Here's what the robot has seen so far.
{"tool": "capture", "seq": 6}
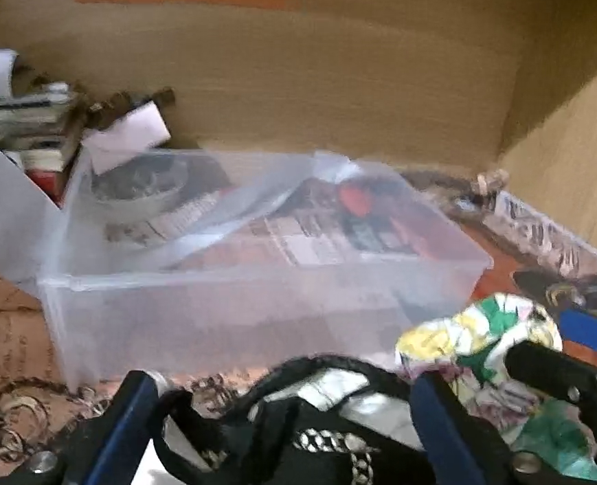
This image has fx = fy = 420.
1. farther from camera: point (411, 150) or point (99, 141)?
Point (411, 150).
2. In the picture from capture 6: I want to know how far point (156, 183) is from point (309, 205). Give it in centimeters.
About 15.2cm.
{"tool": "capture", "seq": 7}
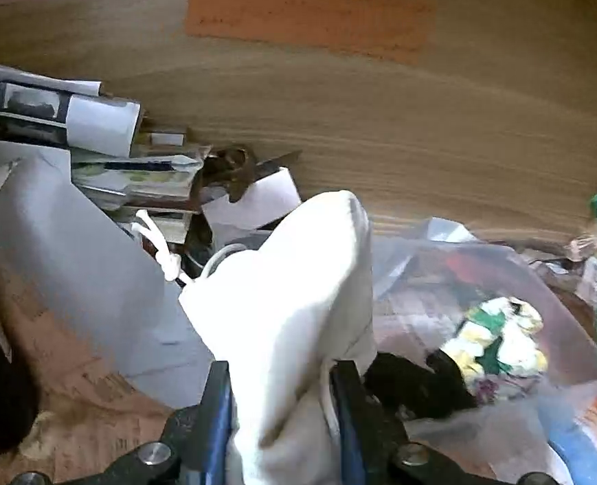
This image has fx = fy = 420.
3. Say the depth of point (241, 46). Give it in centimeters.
About 32.1cm.
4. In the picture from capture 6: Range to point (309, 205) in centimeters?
About 41.5cm.
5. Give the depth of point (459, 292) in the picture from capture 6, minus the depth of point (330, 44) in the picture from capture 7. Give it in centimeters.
-7.5cm.
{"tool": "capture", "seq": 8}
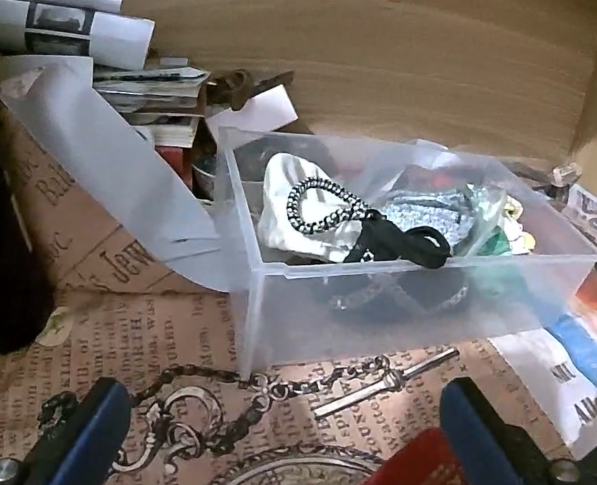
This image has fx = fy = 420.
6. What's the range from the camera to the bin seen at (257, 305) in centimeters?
About 18.7cm.
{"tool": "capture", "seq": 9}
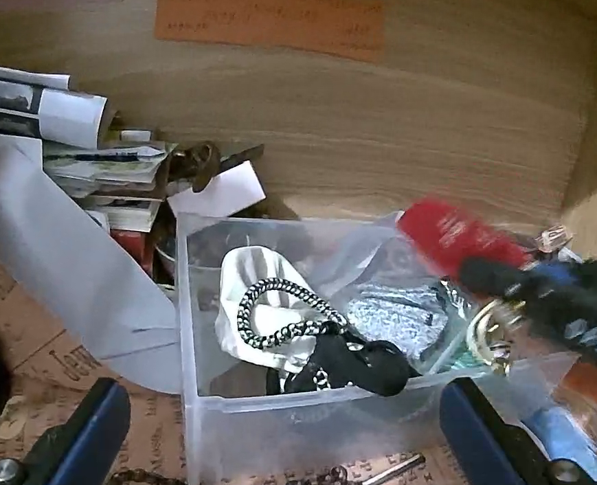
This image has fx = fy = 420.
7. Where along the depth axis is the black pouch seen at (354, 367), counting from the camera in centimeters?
About 17.5cm.
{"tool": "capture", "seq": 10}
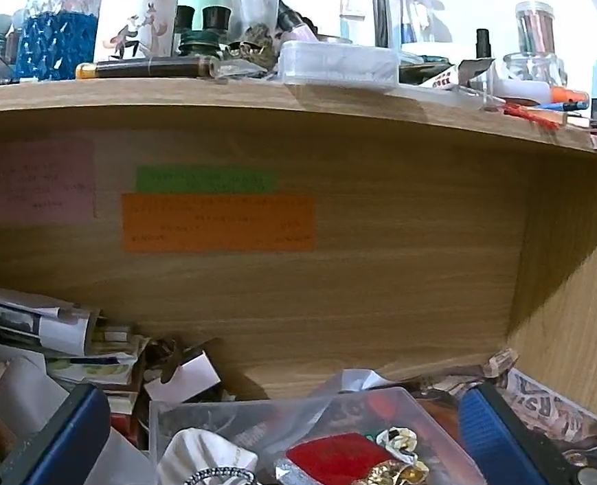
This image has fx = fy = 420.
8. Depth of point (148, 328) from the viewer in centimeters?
About 44.6cm.
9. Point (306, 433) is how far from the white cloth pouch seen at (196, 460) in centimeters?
About 16.1cm.
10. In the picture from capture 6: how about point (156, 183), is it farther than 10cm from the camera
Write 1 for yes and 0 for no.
1
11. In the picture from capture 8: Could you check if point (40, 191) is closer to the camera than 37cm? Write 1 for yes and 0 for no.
1
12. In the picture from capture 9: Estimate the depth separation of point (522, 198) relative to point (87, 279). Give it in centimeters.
About 24.5cm.
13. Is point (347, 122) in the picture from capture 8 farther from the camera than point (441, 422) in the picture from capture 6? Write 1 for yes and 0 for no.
1
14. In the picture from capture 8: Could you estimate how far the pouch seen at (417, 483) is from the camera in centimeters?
About 15.6cm.
